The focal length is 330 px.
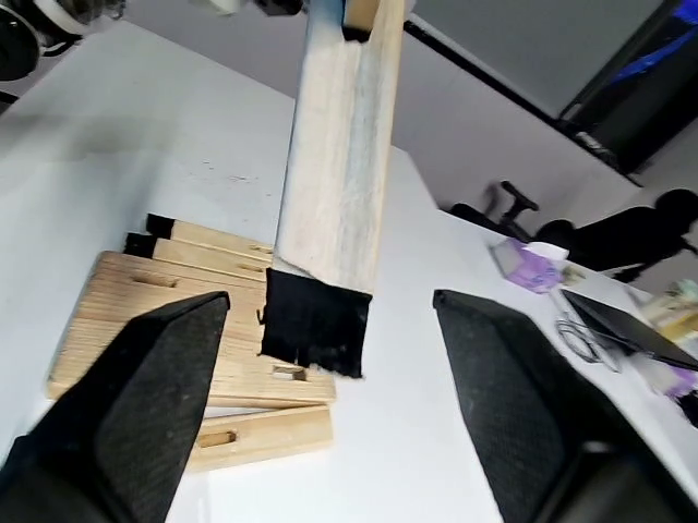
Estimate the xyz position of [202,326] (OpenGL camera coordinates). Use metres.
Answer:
(-0.036, -0.012, -0.085)

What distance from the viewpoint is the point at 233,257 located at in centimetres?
38.3

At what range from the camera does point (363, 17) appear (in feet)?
0.400

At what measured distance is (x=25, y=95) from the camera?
406 mm

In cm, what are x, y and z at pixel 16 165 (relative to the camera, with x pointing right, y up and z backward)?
(-34.3, 12.2, -34.3)

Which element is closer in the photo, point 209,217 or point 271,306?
point 271,306

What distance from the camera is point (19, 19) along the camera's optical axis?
217 mm

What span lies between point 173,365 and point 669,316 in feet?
4.348

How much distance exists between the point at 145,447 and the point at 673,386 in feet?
3.457

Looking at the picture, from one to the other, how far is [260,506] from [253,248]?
0.265 meters

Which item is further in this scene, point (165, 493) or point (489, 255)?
point (489, 255)

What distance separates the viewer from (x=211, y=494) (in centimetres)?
25.3

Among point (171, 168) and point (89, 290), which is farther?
point (171, 168)

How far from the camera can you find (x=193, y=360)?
0.082 meters

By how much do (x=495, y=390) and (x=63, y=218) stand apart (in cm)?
41.7

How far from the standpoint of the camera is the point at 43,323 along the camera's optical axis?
270mm

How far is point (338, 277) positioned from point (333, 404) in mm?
263

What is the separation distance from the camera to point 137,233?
35.9 cm

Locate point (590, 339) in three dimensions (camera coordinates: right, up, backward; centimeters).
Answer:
(54.2, -12.9, -72.4)

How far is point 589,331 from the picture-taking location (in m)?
0.743

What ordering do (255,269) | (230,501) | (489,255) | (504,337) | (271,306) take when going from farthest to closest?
(489,255) > (255,269) > (230,501) > (271,306) > (504,337)

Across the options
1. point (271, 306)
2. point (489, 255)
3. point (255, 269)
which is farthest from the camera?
point (489, 255)

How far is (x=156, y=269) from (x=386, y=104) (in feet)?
0.935
